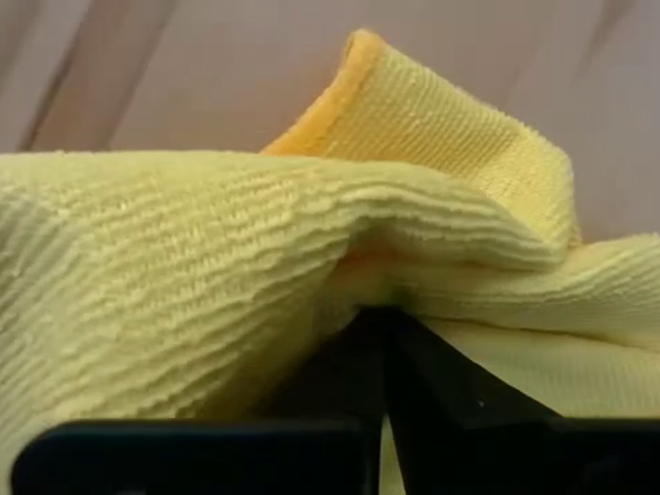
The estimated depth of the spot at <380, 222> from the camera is 80 mm.
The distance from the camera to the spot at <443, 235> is 84 mm.
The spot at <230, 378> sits 72 mm from the camera.
